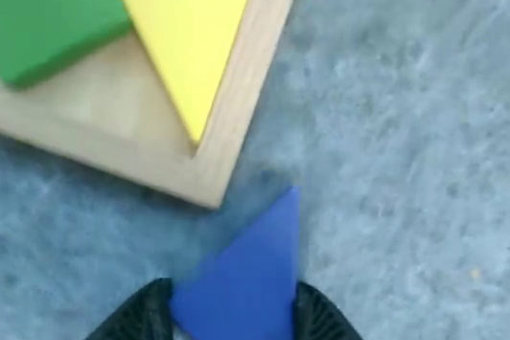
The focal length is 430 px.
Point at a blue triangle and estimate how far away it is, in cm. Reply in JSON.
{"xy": [233, 307], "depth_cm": 11.1}
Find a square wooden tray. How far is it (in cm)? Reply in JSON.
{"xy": [105, 114], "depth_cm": 11.1}
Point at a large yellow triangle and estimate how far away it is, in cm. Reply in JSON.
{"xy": [186, 24], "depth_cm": 10.2}
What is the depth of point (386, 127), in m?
0.113
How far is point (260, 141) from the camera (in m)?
0.114
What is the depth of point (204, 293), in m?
0.111
